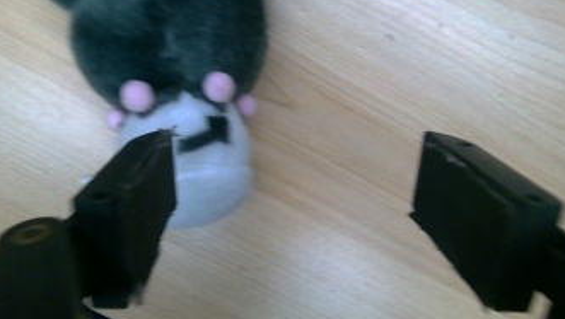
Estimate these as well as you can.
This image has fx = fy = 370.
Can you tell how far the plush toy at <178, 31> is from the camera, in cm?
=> Roughly 11.8 cm.
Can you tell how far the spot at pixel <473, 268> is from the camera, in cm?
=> Roughly 8.0 cm.
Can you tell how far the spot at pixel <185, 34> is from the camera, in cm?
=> Roughly 11.8 cm.
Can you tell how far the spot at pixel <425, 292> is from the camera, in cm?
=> Roughly 18.6 cm.
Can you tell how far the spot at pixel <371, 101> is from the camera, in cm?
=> Roughly 17.1 cm.
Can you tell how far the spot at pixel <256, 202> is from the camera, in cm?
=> Roughly 17.5 cm.
